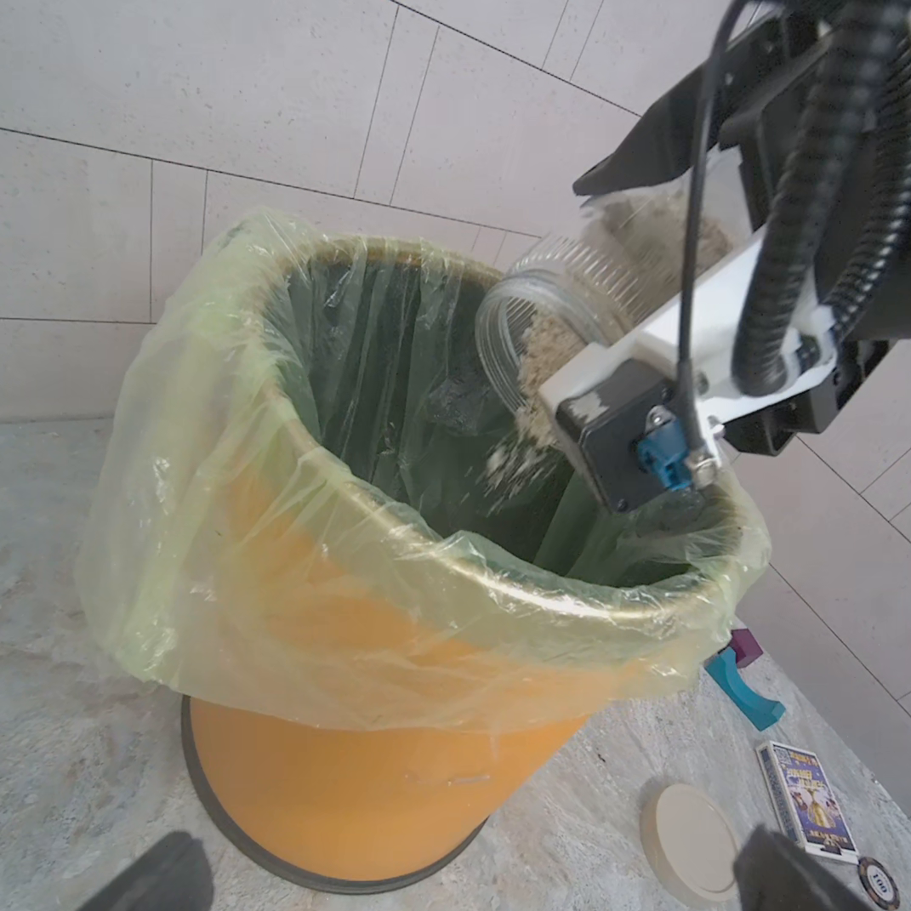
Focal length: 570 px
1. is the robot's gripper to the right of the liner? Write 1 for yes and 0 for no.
1
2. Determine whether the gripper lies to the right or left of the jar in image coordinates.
Left.
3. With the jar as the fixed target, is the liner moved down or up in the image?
Up.
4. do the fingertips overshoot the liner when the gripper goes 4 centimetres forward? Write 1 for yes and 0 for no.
0
